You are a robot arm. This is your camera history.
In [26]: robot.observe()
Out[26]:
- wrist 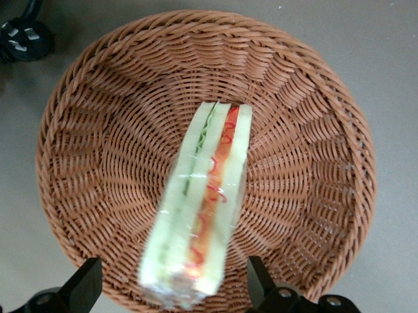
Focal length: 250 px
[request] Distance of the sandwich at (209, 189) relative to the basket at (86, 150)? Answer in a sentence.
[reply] They're about 5.9 inches apart.
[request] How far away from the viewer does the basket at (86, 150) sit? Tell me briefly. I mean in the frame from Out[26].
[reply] About 9.9 inches from the camera.
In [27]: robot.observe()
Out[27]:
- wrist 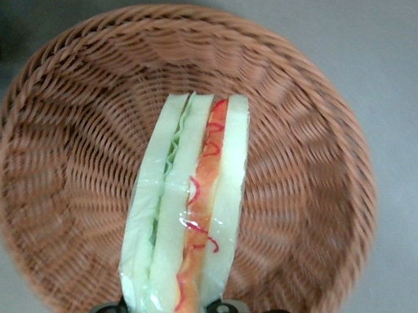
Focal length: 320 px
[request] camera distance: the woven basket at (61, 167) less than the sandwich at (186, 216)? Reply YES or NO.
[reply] NO
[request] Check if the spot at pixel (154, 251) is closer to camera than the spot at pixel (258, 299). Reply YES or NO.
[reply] YES
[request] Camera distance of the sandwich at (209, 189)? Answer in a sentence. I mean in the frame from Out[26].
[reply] I'd estimate 6.7 inches.
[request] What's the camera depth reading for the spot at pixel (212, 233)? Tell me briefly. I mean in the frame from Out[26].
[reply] Roughly 6.3 inches from the viewpoint.
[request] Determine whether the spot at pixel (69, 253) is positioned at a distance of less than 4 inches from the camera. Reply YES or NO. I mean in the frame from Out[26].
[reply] NO
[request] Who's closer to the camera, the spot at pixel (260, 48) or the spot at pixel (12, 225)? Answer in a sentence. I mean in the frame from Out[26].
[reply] Pretty sure it's the spot at pixel (260, 48).
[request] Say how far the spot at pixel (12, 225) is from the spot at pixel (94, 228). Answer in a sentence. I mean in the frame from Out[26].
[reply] The distance is about 5.5 inches.
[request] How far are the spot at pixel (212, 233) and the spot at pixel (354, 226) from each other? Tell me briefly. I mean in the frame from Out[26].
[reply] roughly 4.8 inches
